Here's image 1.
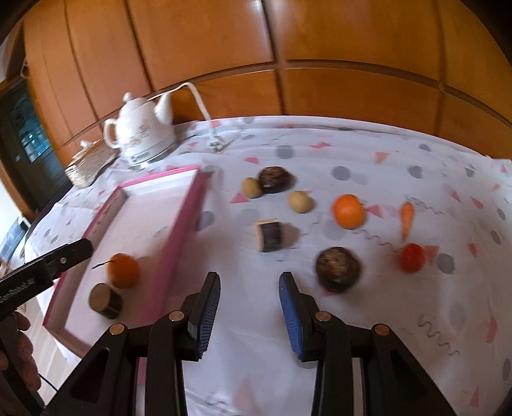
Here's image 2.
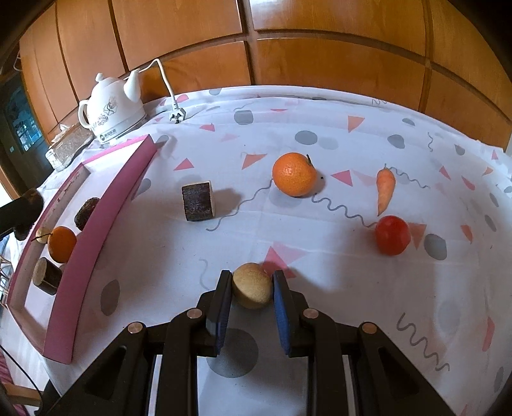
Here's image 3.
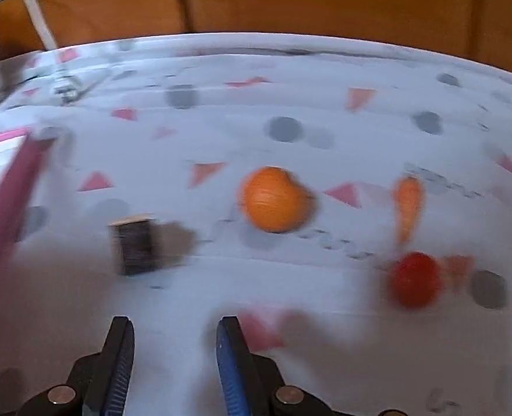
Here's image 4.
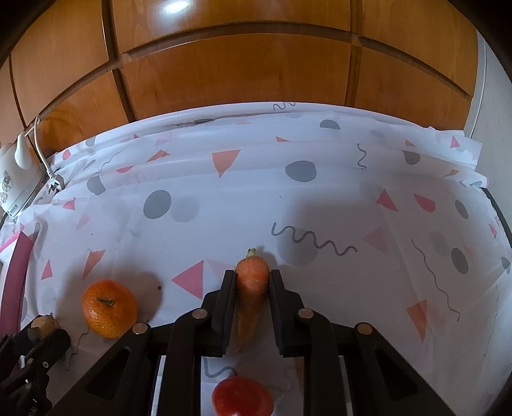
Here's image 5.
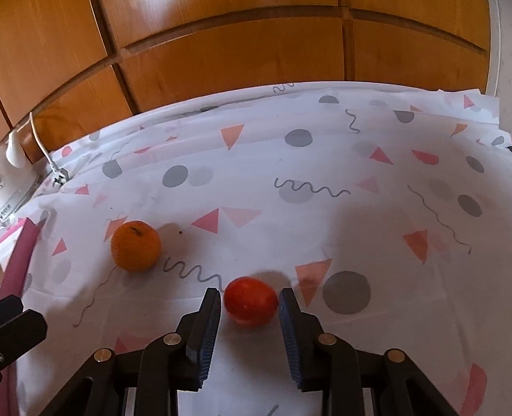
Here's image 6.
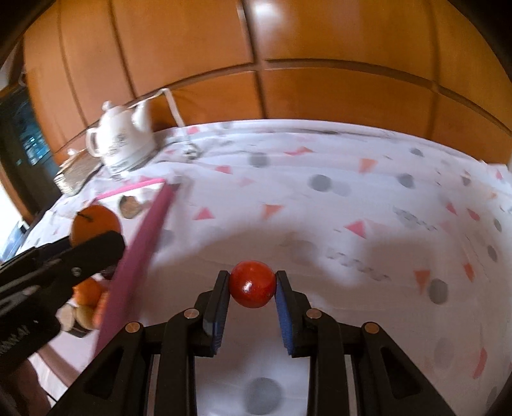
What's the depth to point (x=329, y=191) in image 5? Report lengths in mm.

194 mm.

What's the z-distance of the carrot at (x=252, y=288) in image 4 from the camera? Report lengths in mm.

The depth is 106 mm.

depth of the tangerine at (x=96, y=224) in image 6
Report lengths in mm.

It's 89 mm away.

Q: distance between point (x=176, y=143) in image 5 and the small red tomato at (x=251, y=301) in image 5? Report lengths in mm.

roughly 204 mm

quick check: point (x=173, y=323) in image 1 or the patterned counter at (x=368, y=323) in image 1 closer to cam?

I'd say point (x=173, y=323) in image 1.

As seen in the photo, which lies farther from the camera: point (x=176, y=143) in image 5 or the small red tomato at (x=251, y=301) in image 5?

The farther one is point (x=176, y=143) in image 5.

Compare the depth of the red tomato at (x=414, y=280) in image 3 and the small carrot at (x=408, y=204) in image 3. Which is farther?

The farther one is the small carrot.

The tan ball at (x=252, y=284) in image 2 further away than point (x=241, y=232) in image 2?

no

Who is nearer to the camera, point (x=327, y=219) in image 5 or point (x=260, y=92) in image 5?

Point (x=327, y=219) in image 5 is closest.

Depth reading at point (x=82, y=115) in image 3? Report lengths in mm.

I'd say 307 mm.

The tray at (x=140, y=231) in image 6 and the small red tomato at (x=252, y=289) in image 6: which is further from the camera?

The tray, it's more distant.

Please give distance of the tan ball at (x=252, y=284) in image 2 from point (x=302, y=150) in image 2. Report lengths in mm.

Roughly 175 mm in a straight line.

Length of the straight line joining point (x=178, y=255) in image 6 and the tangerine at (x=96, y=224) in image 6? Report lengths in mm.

About 112 mm apart.

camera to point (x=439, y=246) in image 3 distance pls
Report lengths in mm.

It's about 212 mm away.

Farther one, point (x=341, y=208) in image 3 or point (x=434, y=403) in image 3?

Point (x=341, y=208) in image 3 is deeper.

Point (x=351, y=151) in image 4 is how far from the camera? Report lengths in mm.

I'd say 167 mm.

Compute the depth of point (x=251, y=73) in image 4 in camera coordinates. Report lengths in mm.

Around 231 mm.

